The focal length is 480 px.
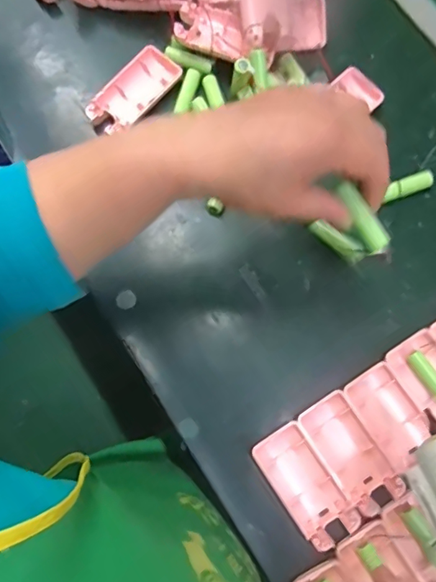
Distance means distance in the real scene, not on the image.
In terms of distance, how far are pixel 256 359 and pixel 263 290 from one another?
0.205ft

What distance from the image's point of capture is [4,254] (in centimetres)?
31.2

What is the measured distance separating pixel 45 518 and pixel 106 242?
185mm

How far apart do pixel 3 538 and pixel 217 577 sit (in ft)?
0.582

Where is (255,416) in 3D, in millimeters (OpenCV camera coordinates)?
(32, 109, 406)

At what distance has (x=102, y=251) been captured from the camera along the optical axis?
336mm

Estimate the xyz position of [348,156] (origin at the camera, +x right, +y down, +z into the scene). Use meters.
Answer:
(0.074, -0.076, 0.279)

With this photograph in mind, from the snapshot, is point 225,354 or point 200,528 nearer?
point 200,528

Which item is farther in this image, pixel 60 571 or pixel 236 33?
pixel 236 33

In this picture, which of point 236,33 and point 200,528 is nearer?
point 200,528

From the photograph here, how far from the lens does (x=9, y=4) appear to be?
509mm

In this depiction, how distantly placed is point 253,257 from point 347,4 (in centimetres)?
26.7

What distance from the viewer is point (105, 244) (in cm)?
33.2

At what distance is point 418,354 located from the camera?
399mm

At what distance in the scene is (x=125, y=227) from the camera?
32.3cm

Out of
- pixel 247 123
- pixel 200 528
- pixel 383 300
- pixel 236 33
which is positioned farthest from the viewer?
pixel 236 33

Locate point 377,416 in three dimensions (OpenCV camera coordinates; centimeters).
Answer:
(13.3, 10.5, 39.3)

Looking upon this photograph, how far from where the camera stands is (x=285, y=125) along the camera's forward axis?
0.267m

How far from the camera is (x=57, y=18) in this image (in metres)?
0.505

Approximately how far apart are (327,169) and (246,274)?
0.557 ft

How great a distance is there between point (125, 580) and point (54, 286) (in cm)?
19.9

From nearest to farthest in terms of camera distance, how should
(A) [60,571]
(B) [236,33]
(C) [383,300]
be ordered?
(A) [60,571]
(C) [383,300]
(B) [236,33]

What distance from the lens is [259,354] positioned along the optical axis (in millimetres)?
423
